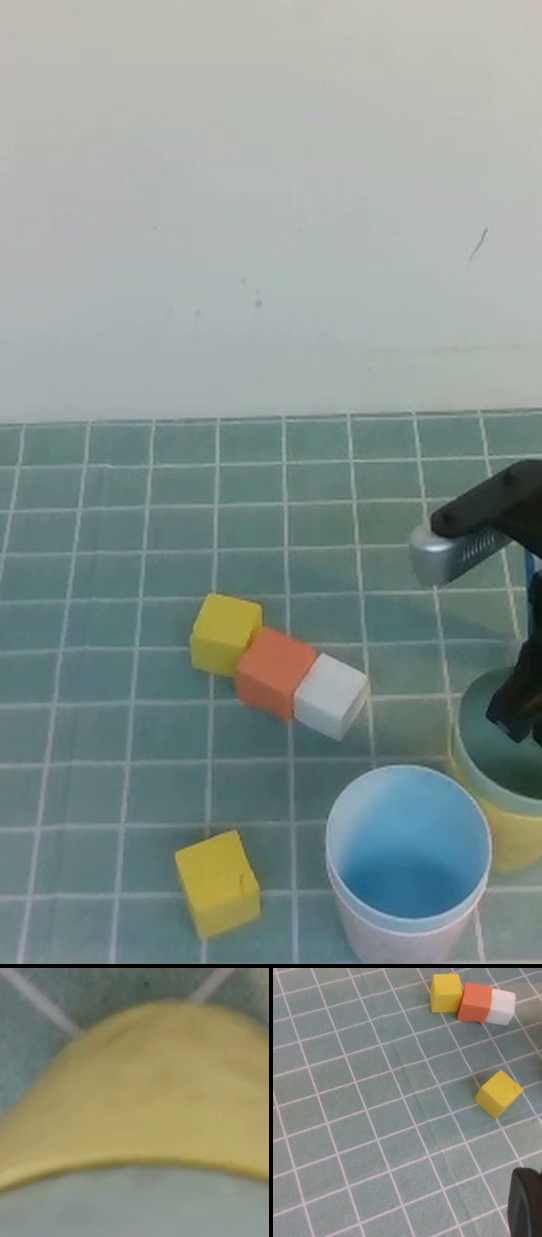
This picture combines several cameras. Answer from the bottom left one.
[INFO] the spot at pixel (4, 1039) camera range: 19.3 cm
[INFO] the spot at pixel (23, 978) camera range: 18.8 cm
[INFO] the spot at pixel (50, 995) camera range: 18.9 cm
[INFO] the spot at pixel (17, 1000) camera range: 19.0 cm
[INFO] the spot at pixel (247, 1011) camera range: 18.7 cm
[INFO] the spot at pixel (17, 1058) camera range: 19.5 cm
